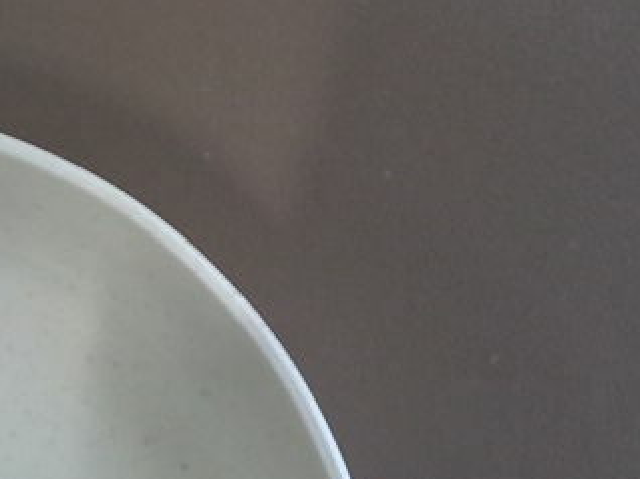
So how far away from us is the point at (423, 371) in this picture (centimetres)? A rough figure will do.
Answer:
17 centimetres
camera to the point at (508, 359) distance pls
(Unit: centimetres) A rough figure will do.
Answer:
17 centimetres
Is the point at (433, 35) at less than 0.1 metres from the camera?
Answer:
no
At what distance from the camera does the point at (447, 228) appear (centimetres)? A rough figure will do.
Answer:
17 centimetres
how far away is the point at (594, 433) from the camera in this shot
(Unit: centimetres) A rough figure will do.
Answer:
17 centimetres
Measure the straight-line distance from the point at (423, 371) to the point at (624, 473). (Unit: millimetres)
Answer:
39 millimetres
